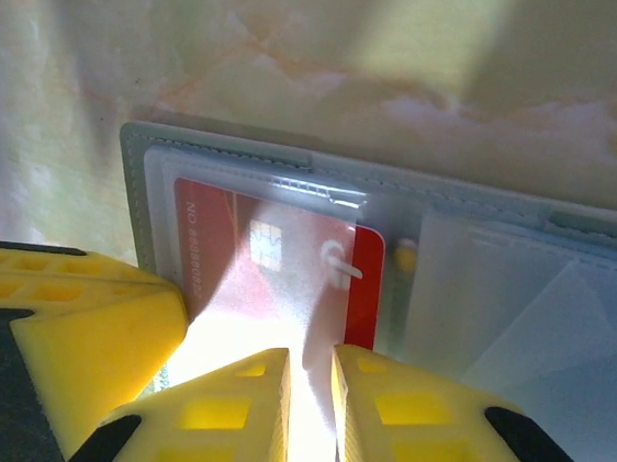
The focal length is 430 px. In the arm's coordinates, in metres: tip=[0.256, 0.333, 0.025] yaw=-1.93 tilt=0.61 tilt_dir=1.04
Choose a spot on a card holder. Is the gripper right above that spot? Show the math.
Card holder: at (225, 151)
Going straight down, the gripper lands at: (325, 353)
Offset right in the image: about -0.031 m
Offset up in the image: about 0.042 m
Image right, in the arm's axes = (cos(yaw), sin(yaw)) = (cos(-1.93), sin(-1.93)) = (-0.352, -0.936)
Image up, in the arm's axes = (-sin(yaw), cos(yaw)) = (0.936, -0.352)
Move = offset right * image right + offset up * image up = -0.031 * (-0.352, -0.936) + 0.042 * (0.936, -0.352) = (0.050, 0.014) m
New position = tip + move = (0.256, 0.333) + (0.050, 0.014) = (0.306, 0.347) m
Distance to move = sqrt(0.050^2 + 0.014^2) = 0.052 m
Lined up (within 0.02 m)? 0.052 >= 0.02, so no
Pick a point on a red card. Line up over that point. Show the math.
Red card: at (269, 254)
Going straight down, the gripper lands at: (325, 353)
Offset right in the image: about -0.013 m
Offset up in the image: about 0.022 m
Image right, in the arm's axes = (cos(yaw), sin(yaw)) = (cos(-1.93), sin(-1.93)) = (-0.352, -0.936)
Image up, in the arm's axes = (-sin(yaw), cos(yaw)) = (0.936, -0.352)
Move = offset right * image right + offset up * image up = -0.013 * (-0.352, -0.936) + 0.022 * (0.936, -0.352) = (0.025, 0.004) m
New position = tip + move = (0.256, 0.333) + (0.025, 0.004) = (0.281, 0.337) m
Distance to move = sqrt(0.025^2 + 0.004^2) = 0.025 m
Lined up already (within 0.02 m)? 0.025 >= 0.02, so no
